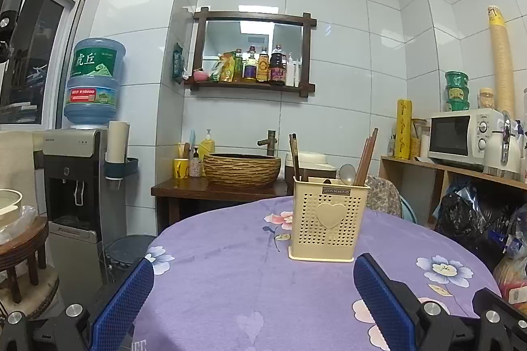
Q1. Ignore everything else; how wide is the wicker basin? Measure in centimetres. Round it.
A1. About 14 cm

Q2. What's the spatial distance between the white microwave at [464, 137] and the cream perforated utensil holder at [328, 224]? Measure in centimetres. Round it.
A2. About 93 cm

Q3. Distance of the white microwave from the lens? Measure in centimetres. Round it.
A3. About 81 cm

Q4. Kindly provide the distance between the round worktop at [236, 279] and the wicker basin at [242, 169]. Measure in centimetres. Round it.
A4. About 72 cm

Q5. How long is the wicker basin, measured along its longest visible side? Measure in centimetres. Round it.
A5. About 35 cm

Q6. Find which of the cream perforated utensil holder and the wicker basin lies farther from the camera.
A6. The wicker basin

